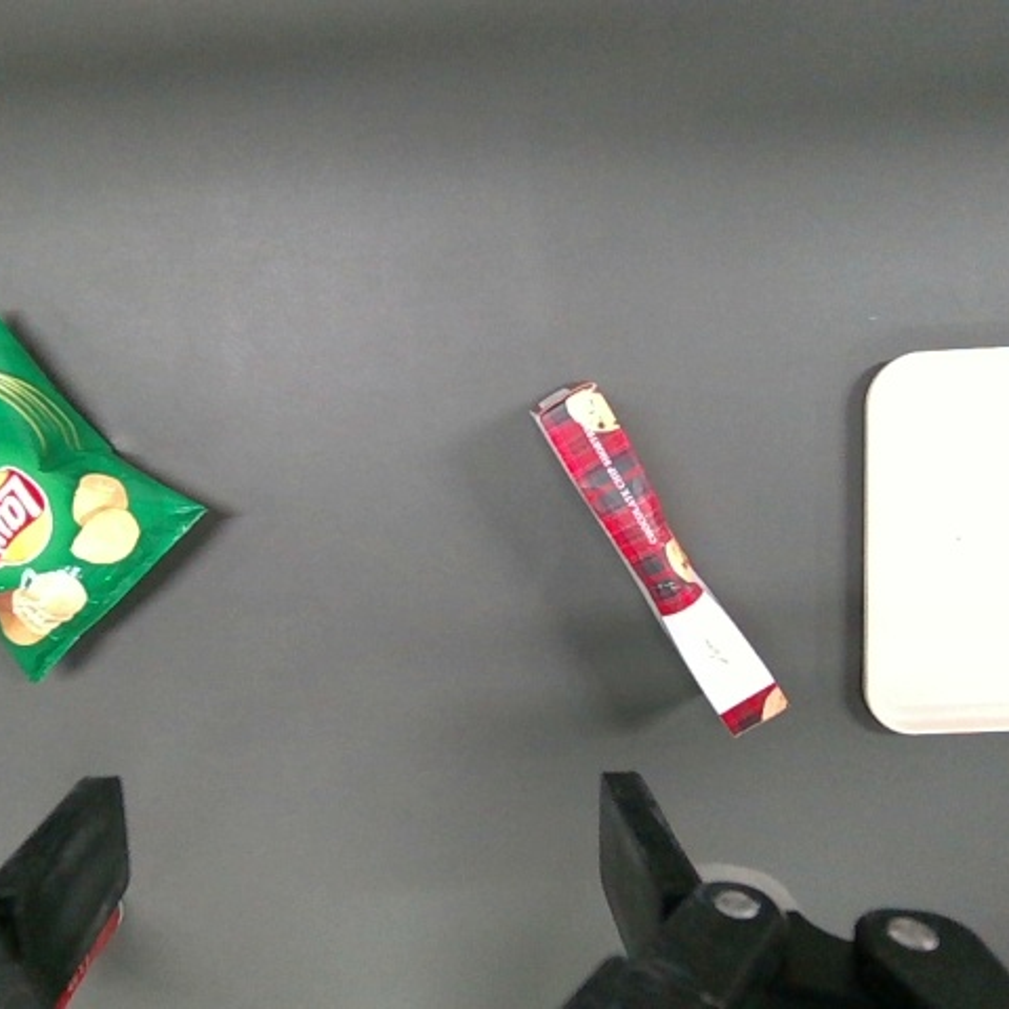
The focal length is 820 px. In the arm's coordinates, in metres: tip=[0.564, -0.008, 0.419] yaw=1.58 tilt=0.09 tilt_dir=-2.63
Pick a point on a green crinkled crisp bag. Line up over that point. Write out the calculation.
Green crinkled crisp bag: pixel (7, 488)
Going straight down, the gripper lands at: (421, 536)
Gap right in the picture ≈ -0.256 m
Gap up in the picture ≈ 0.041 m
Picture right, in the arm's axes = (cos(yaw), sin(yaw)) = (cos(1.58), sin(1.58)) = (-0.009, 1.000)
Picture up, in the arm's axes = (-sin(yaw), cos(yaw)) = (-1.000, -0.009)
Move = gap right · picture right + gap up · picture up = -0.256 · (-0.009, 1.000) + 0.041 · (-1.000, -0.009) = (-0.039, -0.256) m
New position = tip + move = (0.564, -0.008) + (-0.039, -0.256) = (0.525, -0.264) m
Length of the move = √((-0.039)² + (-0.256)²) = 0.259 m
Lined up to begin with (within 0.02 m)? 0.259 ≥ 0.02, so no
